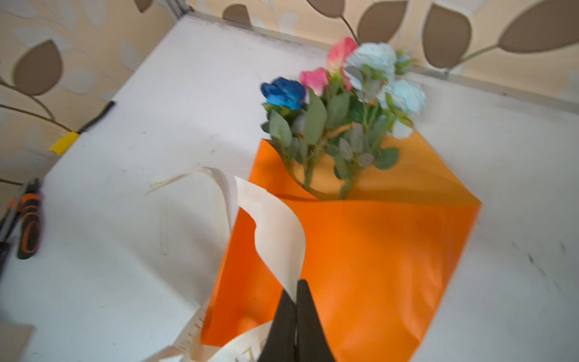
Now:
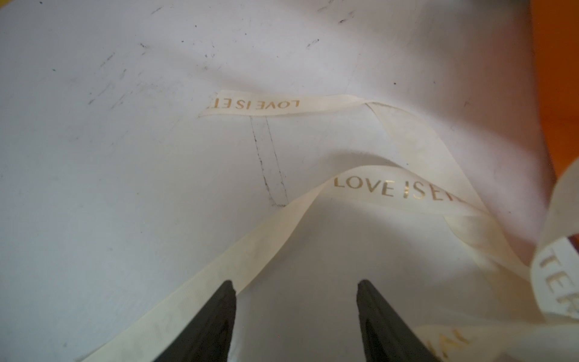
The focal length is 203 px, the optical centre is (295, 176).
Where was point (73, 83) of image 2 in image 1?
[94, 192]
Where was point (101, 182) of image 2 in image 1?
[101, 243]
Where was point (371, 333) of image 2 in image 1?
on the gripper
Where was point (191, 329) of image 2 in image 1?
on the gripper
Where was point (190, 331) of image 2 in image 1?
on the gripper
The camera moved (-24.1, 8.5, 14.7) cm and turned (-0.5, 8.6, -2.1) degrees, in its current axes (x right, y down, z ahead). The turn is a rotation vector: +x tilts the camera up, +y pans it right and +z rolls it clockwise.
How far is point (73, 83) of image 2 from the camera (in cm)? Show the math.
Same point in image 1: (94, 192)
Lens distortion: small, but non-square pixels can throw off triangulation
Estimated depth ≈ 17.3 cm
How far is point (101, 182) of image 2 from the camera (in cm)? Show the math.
Same point in image 1: (101, 243)
Lens distortion: small
With the camera's turn undone = (101, 243) rotated by (0.5, -8.6, 2.1) degrees = (30, 244)
Shift in x = 30 - 101 = -71 px
Pixels from centre = 30 - 295 = -265 px
Depth = (focal length × move right - pixels from centre × move ahead) / shift = (203 × (-24.1) - (-265) × 14.7) / (-71) = (-4892.3 - (-3895.5)) / (-71) = -996.8 / (-71) = 14.0 cm
